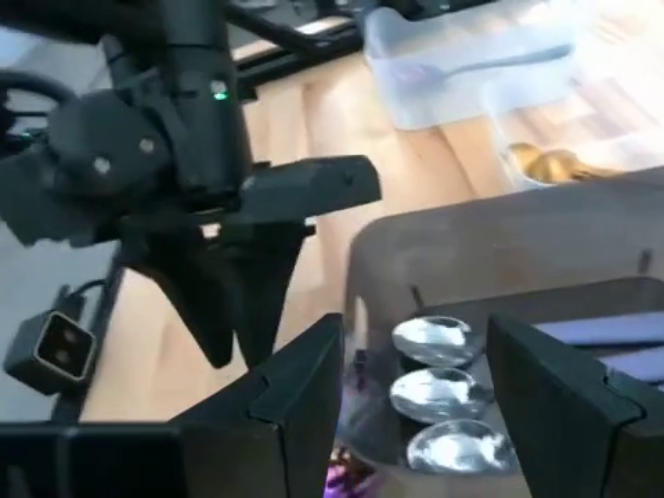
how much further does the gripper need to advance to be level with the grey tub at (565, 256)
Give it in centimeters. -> 15.9 centimetres.
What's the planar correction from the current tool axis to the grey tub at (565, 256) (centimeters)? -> 10.2 centimetres right, 4.3 centimetres down.
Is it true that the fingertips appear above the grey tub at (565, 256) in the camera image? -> No.
